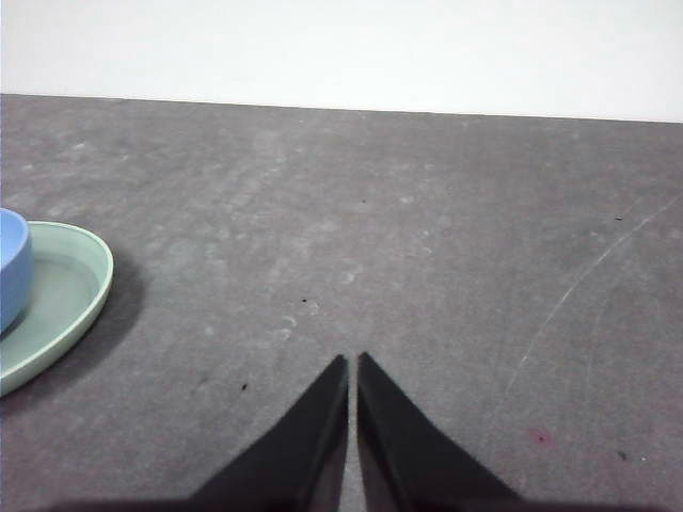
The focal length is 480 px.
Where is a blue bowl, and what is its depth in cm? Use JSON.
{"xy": [12, 267], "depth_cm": 26.9}
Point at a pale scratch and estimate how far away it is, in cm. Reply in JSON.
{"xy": [568, 292], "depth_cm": 33.8}
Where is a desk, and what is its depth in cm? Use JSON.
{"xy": [427, 236], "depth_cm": 40.4}
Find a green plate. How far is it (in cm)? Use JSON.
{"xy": [65, 289], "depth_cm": 33.9}
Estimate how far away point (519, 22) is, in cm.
60.2
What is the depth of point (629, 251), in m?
0.380
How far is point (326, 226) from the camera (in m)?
0.420
